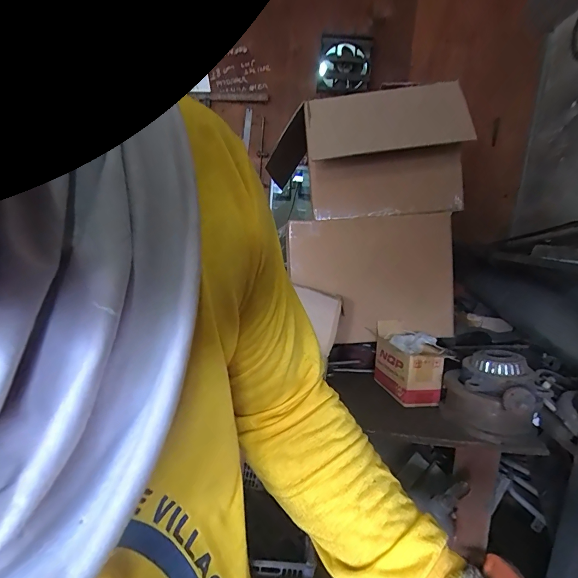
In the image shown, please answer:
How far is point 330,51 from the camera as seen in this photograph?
1.640 metres

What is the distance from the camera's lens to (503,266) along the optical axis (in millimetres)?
1199

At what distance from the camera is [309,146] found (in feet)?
4.023

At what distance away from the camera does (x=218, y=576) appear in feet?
0.767

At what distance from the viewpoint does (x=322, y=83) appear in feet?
5.517

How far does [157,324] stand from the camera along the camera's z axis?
17.0cm

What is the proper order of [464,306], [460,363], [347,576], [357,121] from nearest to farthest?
1. [347,576]
2. [460,363]
3. [357,121]
4. [464,306]

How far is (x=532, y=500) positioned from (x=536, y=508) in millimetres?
23

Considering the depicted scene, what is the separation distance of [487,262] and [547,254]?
21.0cm

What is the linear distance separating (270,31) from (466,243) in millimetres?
1230

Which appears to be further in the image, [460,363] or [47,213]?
[460,363]

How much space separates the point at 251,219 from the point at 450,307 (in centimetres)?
114.5

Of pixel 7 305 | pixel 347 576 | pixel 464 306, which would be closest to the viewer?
pixel 7 305

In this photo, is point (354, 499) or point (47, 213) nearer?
point (47, 213)

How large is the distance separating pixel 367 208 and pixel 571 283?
61.6 centimetres

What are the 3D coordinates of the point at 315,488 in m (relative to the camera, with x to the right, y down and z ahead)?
(0.021, 0.161, 0.302)

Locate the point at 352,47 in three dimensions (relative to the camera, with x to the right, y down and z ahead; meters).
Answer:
(0.273, -1.038, 1.606)

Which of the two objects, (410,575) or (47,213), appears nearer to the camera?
(47,213)

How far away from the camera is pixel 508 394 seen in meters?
0.832

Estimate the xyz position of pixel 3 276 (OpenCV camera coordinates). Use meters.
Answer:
(-0.103, -0.004, 0.134)

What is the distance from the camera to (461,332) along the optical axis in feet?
5.215

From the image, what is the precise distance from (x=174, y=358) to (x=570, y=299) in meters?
1.263

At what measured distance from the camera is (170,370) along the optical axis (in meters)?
0.160
